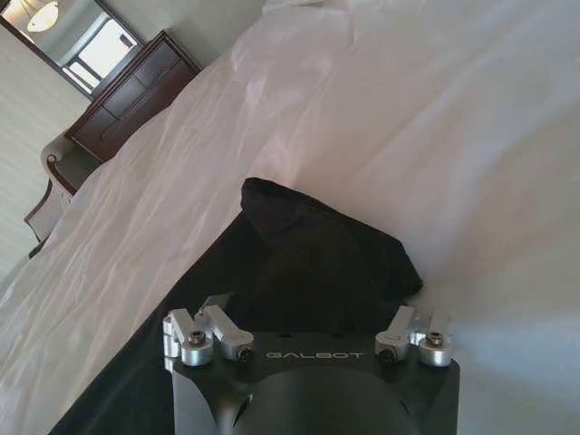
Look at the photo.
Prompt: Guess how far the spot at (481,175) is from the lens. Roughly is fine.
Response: 20 centimetres

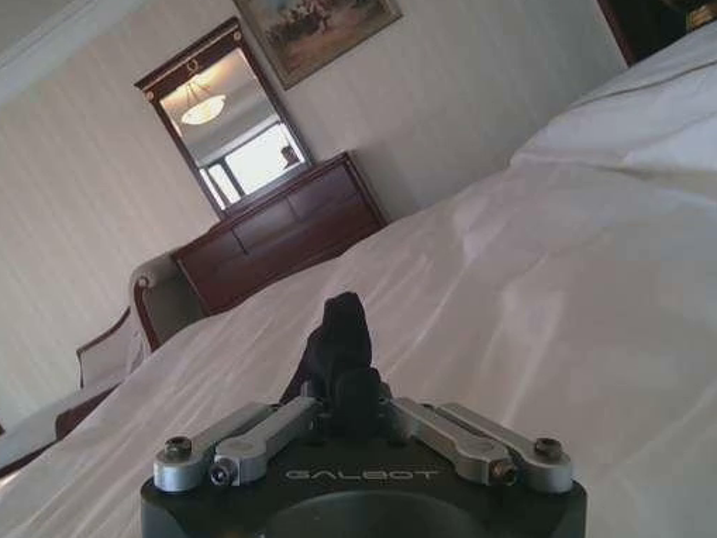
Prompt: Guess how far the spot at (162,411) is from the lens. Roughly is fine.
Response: 83 centimetres

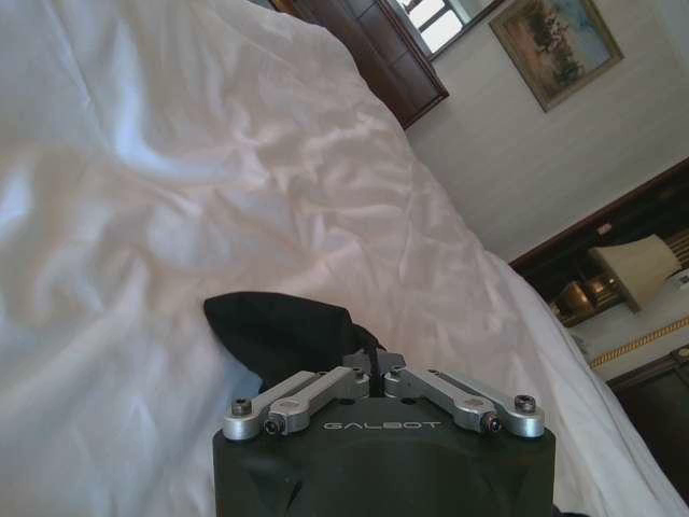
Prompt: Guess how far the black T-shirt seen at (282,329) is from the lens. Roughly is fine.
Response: 27 centimetres

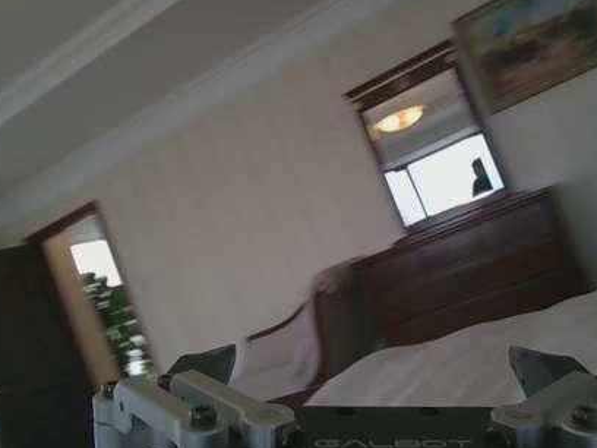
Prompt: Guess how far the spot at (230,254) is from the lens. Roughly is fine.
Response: 424 centimetres

